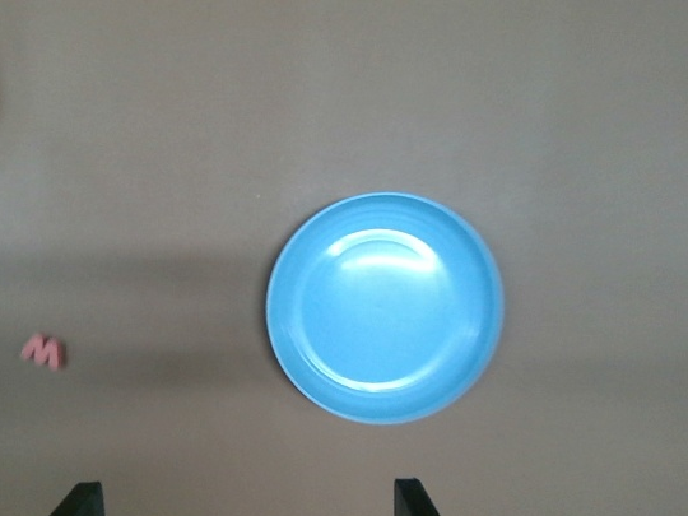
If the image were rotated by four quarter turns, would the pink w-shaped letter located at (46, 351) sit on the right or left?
Left
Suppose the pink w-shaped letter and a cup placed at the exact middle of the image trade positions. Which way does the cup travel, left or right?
Left
